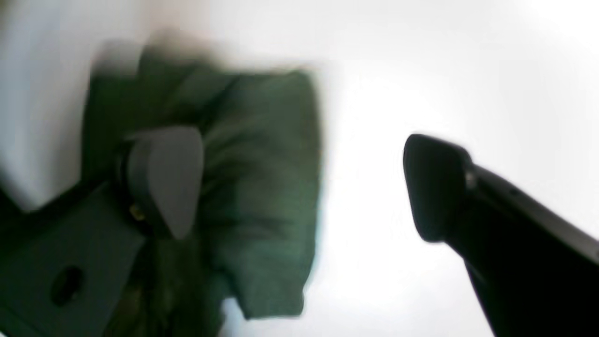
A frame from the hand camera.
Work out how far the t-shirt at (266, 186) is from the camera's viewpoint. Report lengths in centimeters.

18.6 centimeters

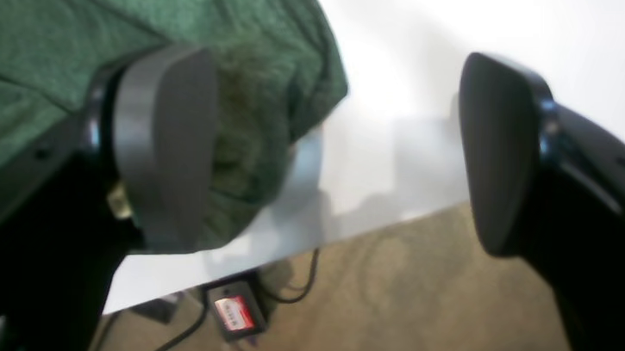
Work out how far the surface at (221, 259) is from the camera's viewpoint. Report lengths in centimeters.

21.9 centimeters

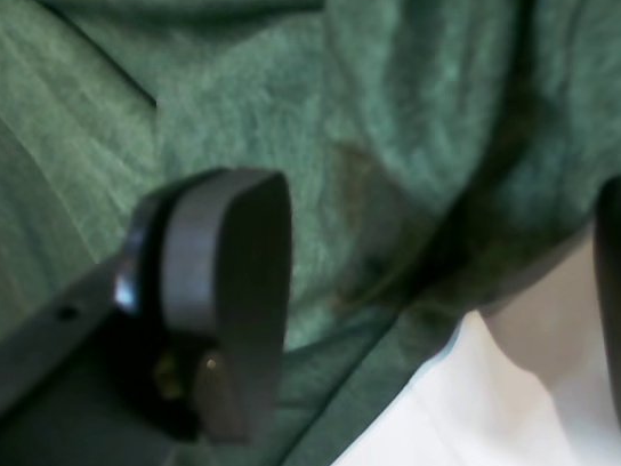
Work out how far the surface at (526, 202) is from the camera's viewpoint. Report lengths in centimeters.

10.6 centimeters

